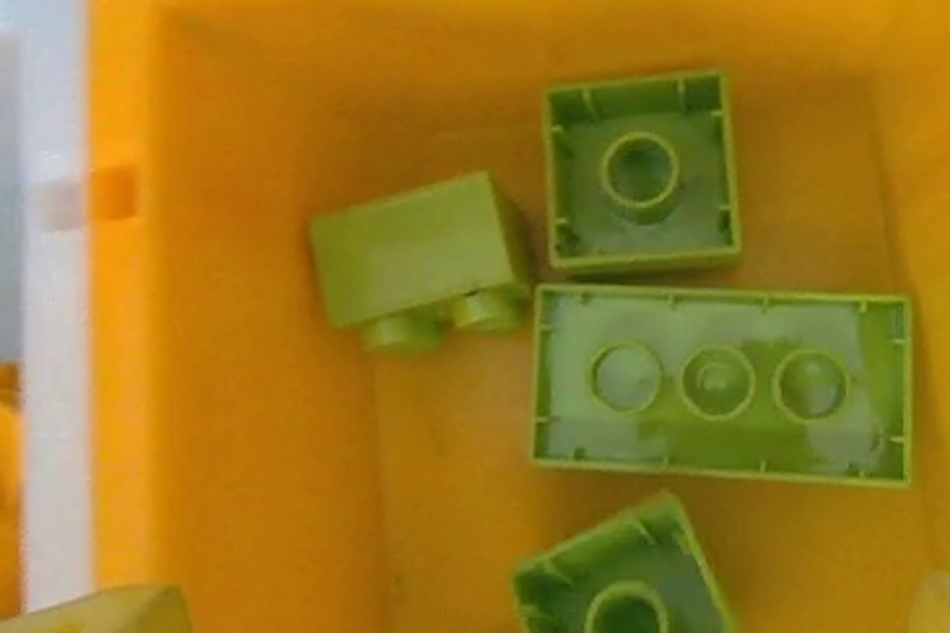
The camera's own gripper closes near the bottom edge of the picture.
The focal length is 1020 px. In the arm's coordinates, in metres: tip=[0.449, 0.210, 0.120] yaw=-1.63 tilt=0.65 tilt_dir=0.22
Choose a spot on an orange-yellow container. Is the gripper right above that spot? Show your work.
Orange-yellow container: pixel (341, 501)
Where the gripper would land: (639, 546)
Error right in the image ≈ -0.051 m
Error up in the image ≈ 0.007 m
Image right, in the arm's axes = (cos(yaw), sin(yaw)) = (cos(-1.63), sin(-1.63)) = (-0.059, -0.998)
Image up, in the arm's axes = (-sin(yaw), cos(yaw)) = (0.998, -0.059)
Move = error right × image right + error up × image up = -0.051 × (-0.059, -0.998) + 0.007 × (0.998, -0.059) = (0.010, 0.050) m
Target = tip + move = (0.449, 0.210) + (0.010, 0.050) = (0.459, 0.260) m
Distance to move = √(0.010² + 0.050²) = 0.051 m
Lined up (within 0.02 m)? 0.051 ≥ 0.02, so no
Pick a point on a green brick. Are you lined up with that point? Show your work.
Green brick: pixel (657, 380)
Where the gripper would land: (639, 546)
Error right in the image ≈ 0.003 m
Error up in the image ≈ 0.026 m
Image right, in the arm's axes = (cos(yaw), sin(yaw)) = (cos(-1.63), sin(-1.63)) = (-0.059, -0.998)
Image up, in the arm's axes = (-sin(yaw), cos(yaw)) = (0.998, -0.059)
Move = error right × image right + error up × image up = 0.003 × (-0.059, -0.998) + 0.026 × (0.998, -0.059) = (0.026, -0.005) m
Target = tip + move = (0.449, 0.210) + (0.026, -0.005) = (0.475, 0.205) m
Distance to move = √(0.026² + (-0.005)²) = 0.026 m
Lined up (within 0.02 m)? 0.026 ≥ 0.02, so no
